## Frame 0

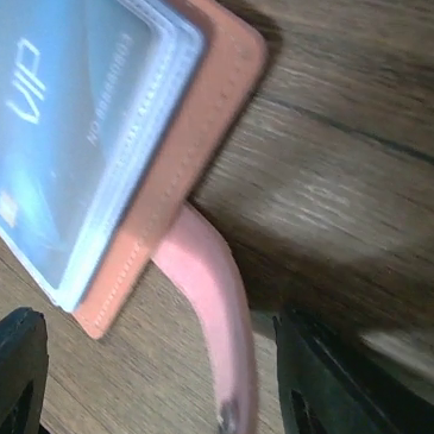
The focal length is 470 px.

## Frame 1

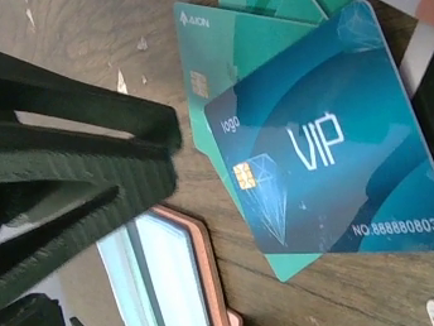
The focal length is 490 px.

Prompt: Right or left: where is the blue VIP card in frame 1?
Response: Right

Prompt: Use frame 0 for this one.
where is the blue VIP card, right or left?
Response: Left

